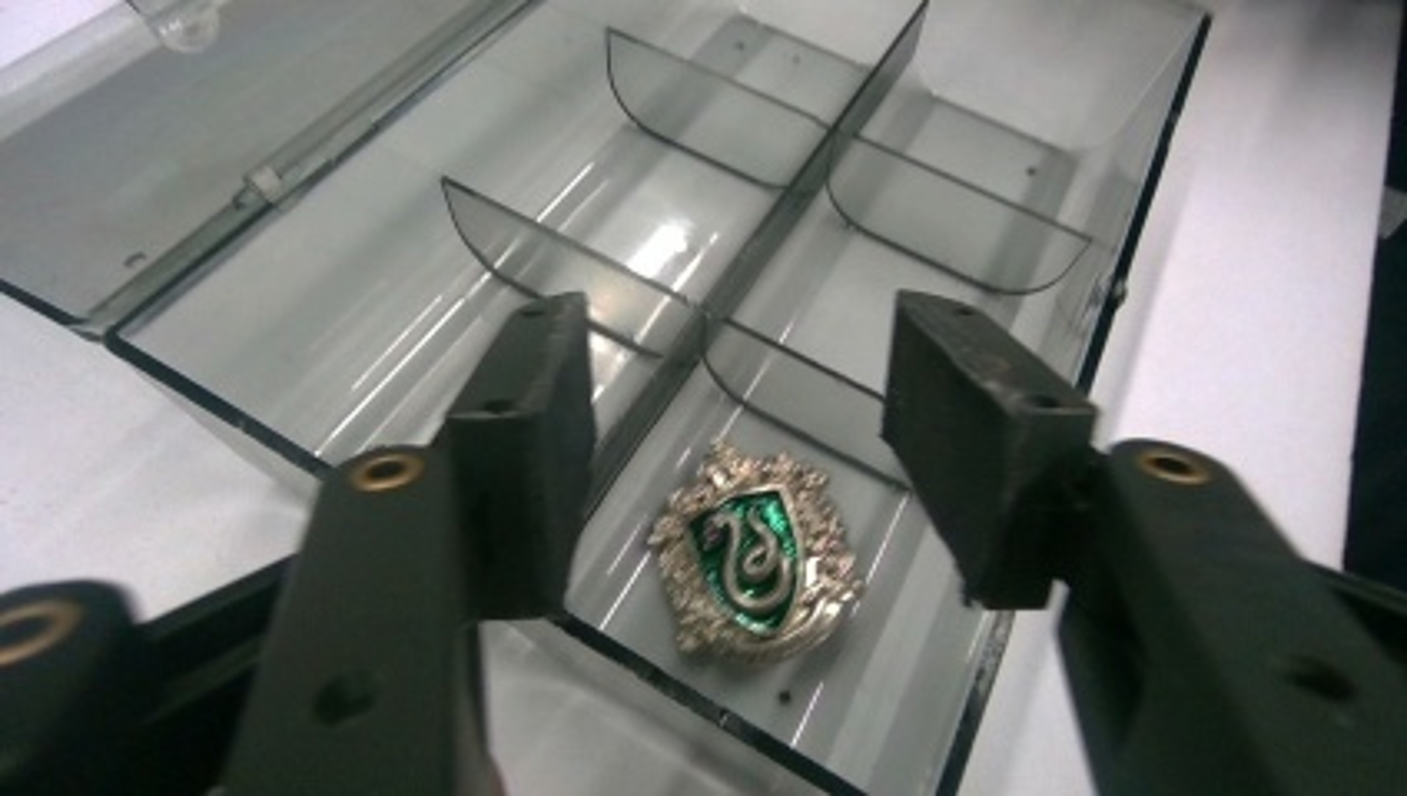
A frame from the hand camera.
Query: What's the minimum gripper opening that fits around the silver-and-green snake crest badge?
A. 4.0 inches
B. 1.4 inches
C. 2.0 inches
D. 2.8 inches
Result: B
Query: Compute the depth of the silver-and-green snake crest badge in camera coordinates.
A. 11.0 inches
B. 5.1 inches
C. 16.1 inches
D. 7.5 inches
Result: B
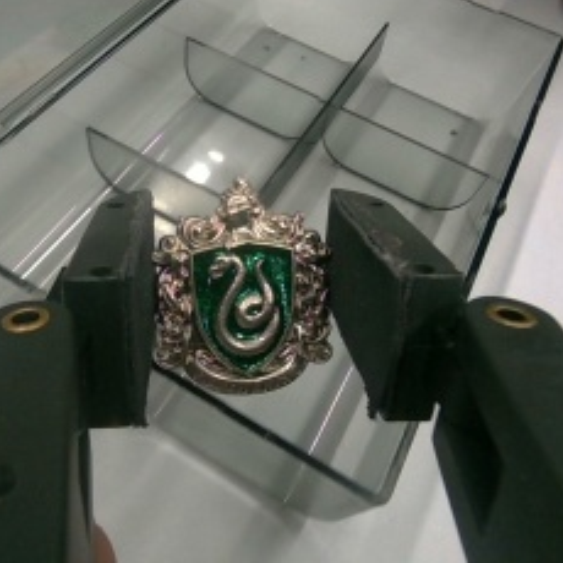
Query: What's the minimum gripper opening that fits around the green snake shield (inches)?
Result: 0.7 inches
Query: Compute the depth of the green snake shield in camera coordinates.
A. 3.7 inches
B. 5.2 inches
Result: A
